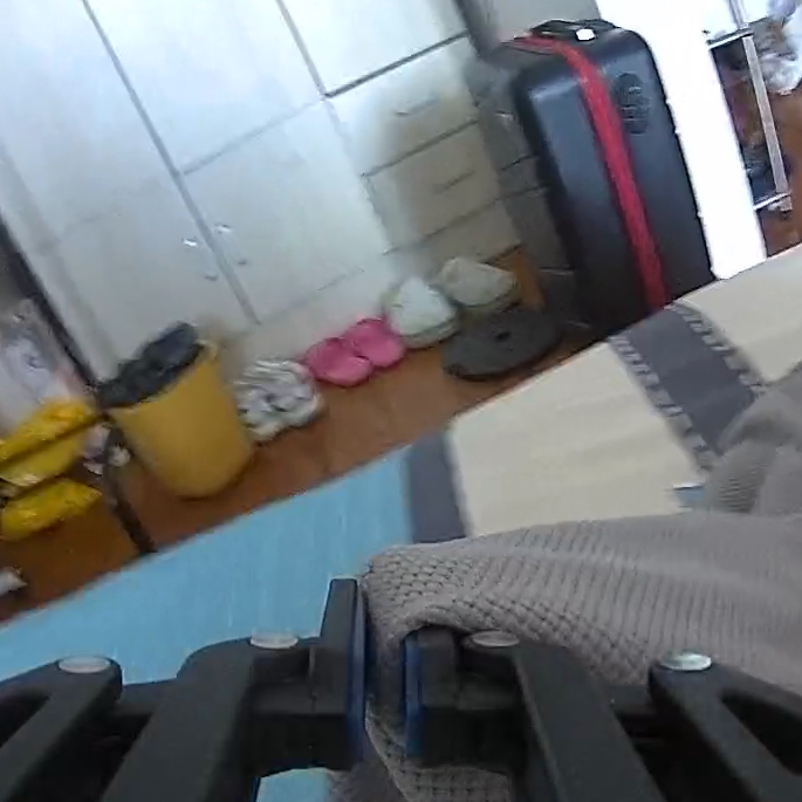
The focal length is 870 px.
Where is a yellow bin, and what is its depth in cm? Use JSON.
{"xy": [191, 440], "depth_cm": 153.2}
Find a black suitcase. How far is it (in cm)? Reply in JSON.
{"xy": [575, 112], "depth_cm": 103.8}
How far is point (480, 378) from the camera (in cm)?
150.9
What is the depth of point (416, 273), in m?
1.869
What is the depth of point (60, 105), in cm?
154.4
